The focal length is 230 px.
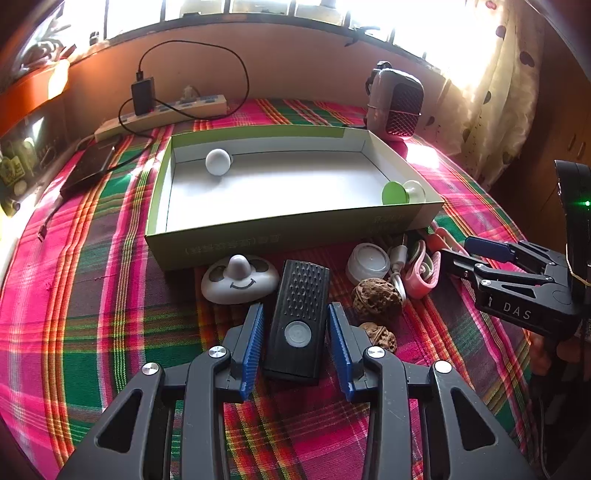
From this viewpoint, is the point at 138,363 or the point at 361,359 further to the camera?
the point at 138,363

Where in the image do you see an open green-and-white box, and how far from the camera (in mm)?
(296, 229), 141 mm

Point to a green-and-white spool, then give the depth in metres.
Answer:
(401, 192), 0.179 metres

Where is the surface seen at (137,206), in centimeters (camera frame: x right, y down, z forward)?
(-14.5, -4.0, 16.9)

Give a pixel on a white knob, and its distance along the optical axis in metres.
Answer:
[218,161], 0.190 metres

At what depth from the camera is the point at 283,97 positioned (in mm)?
448

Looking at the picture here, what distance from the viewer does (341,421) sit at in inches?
3.67

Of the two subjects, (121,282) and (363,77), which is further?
(363,77)

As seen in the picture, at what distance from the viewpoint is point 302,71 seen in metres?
0.404

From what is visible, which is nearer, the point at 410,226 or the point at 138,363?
the point at 138,363

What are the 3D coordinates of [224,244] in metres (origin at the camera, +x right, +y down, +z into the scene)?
(-0.042, -0.004, 0.131)

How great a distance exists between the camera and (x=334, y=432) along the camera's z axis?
8.9 cm

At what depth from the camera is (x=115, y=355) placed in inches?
3.66

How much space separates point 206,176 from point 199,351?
0.531ft

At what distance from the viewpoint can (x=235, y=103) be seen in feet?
1.273

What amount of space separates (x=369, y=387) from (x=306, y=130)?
0.824 ft

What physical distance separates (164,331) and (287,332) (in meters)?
0.073

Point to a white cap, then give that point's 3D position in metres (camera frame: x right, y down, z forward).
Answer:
[368, 262], at (0.046, 0.007, 0.140)

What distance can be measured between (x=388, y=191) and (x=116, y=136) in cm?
40.6

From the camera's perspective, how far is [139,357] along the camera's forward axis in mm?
97

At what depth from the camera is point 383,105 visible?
284mm
